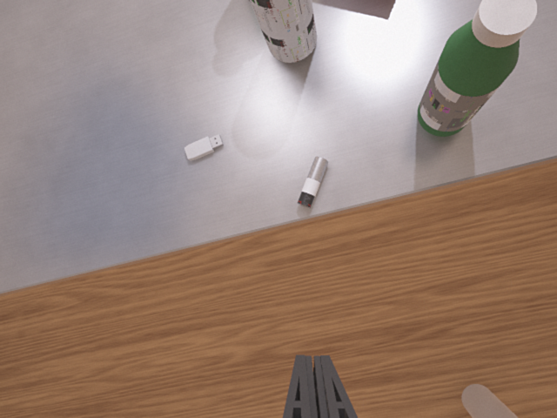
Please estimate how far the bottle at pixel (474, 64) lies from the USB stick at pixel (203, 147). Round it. approximately 10 inches
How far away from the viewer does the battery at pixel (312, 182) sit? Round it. approximately 14 inches
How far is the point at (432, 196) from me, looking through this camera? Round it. approximately 48 inches
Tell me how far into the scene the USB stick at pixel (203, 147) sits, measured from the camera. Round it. approximately 16 inches
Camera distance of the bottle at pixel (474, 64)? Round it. approximately 9 inches
